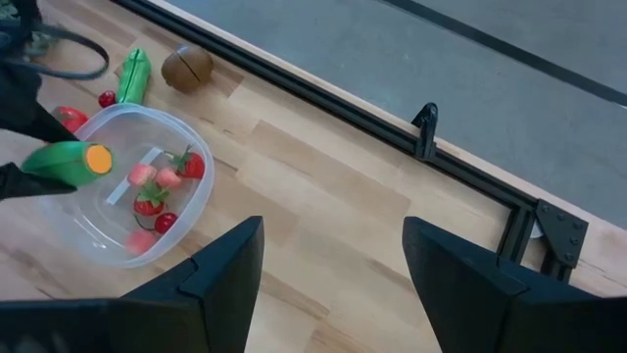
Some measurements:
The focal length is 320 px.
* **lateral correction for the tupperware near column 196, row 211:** left
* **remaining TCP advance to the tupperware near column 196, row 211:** 21.3 cm
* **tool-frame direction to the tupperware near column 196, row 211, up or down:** down
